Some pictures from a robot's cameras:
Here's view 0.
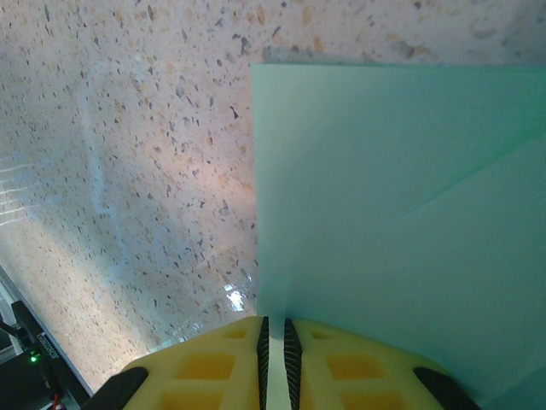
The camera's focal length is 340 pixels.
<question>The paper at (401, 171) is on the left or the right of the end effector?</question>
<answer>right</answer>
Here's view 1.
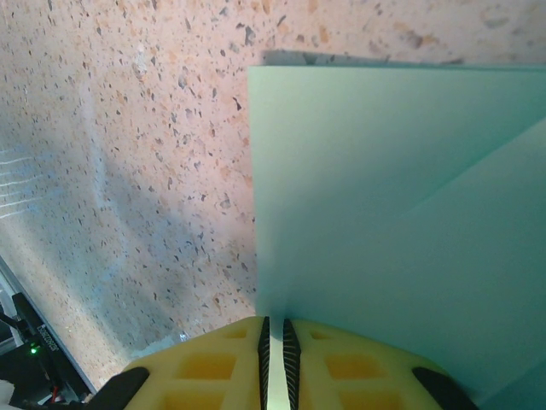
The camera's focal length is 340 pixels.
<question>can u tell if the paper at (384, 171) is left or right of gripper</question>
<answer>right</answer>
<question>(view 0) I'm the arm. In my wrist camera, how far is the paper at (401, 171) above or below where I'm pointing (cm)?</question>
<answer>up: 5.1</answer>
